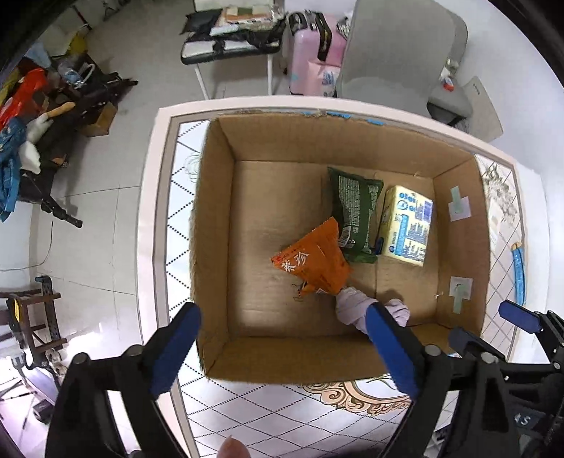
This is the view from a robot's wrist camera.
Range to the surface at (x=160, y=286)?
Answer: 28.1 centimeters
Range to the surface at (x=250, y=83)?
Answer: 111.1 centimeters
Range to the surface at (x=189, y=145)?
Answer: 30.7 centimeters
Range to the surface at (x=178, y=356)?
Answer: 7.7 centimeters
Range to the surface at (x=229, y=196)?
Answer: 27.8 centimeters
